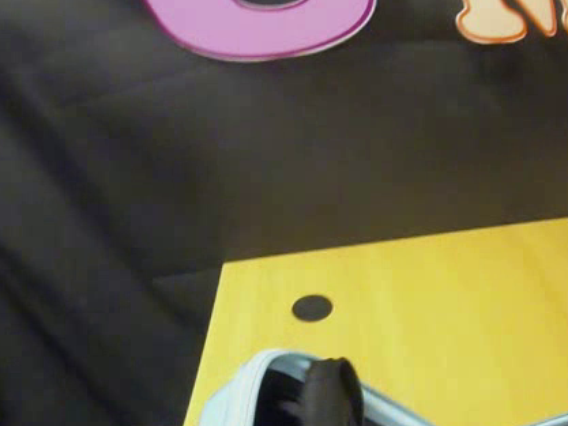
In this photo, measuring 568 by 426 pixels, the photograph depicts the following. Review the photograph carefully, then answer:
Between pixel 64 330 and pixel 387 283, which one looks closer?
pixel 387 283

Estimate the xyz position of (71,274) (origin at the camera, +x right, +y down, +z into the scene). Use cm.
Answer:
(-34.2, 10.9, 63.8)

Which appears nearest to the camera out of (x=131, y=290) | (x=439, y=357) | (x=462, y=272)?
(x=439, y=357)

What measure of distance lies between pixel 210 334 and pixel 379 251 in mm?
268

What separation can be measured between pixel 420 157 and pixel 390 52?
0.154 metres

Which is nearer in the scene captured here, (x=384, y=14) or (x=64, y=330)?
(x=384, y=14)

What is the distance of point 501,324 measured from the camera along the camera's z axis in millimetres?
445

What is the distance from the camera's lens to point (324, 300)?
53.4 centimetres

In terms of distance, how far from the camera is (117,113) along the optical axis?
49.5 cm

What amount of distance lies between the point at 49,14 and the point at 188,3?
165mm

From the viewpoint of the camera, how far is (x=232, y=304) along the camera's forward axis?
1.818 feet

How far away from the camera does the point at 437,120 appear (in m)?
0.515

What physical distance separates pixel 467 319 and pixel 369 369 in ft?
0.457

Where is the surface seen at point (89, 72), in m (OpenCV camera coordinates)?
(-0.214, -0.199, 0.461)

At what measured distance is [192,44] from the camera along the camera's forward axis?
44.8cm

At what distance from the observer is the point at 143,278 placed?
65.5cm

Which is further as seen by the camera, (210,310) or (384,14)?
(210,310)

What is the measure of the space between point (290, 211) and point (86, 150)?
0.284 meters

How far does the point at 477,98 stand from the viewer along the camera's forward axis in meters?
0.496

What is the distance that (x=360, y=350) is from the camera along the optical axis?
44.9 cm

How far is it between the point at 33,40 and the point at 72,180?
22.7 centimetres

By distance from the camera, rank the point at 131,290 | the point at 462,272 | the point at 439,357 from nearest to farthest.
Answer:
1. the point at 439,357
2. the point at 462,272
3. the point at 131,290

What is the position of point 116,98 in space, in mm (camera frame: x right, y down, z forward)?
(-189, -163, 484)
